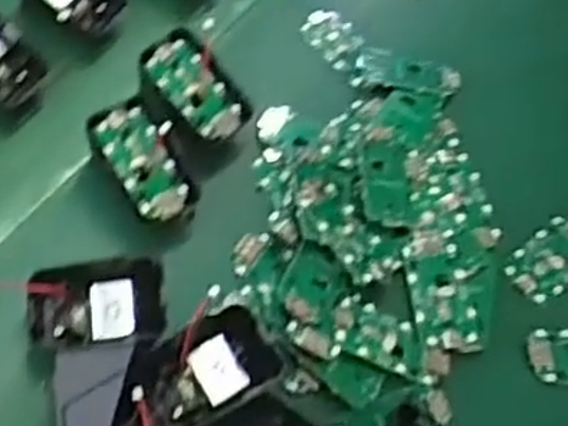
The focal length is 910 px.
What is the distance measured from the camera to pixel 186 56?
0.53 m

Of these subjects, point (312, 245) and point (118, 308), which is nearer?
point (118, 308)

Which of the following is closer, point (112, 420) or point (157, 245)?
point (112, 420)

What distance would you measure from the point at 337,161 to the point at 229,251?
88mm

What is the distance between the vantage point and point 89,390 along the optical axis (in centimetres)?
41.5

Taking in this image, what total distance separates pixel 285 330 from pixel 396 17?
259mm

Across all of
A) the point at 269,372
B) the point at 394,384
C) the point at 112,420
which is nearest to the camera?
the point at 112,420

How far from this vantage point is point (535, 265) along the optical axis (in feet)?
1.85

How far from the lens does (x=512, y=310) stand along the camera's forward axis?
0.54 metres

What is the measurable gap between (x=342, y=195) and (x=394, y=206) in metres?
0.03

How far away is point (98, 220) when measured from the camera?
0.51 m

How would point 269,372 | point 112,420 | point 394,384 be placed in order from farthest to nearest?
point 394,384 > point 269,372 > point 112,420

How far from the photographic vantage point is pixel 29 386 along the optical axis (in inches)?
17.88

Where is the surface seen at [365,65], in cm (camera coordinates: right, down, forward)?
(5.1, -9.5, 59.8)

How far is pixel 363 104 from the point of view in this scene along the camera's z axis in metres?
0.58

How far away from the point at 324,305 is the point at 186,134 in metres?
0.12

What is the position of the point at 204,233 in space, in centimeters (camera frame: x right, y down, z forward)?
(-4.5, 1.2, 51.2)

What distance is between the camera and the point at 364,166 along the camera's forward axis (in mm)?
544

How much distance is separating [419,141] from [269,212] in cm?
11.7

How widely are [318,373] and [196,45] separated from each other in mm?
198

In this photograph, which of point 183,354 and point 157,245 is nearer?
point 183,354

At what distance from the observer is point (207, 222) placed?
514 millimetres

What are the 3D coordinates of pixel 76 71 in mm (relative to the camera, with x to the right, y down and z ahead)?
(-129, -89, 555)
